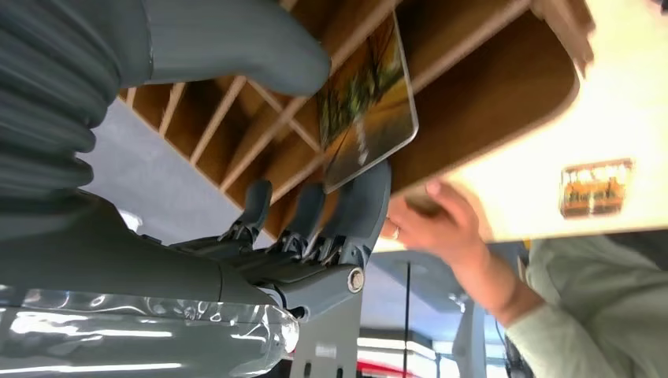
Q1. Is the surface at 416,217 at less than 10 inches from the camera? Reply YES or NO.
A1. NO

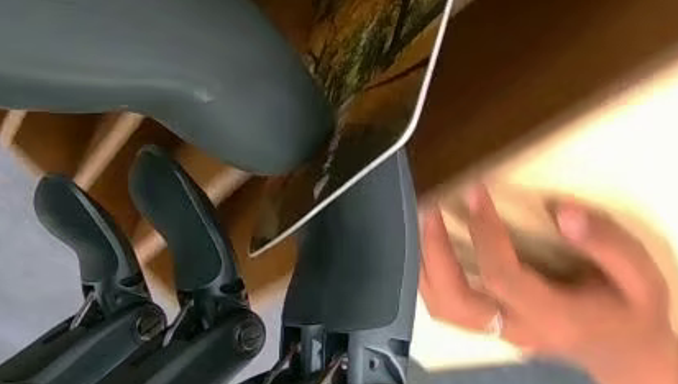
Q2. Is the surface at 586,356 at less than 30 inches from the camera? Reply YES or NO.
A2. YES

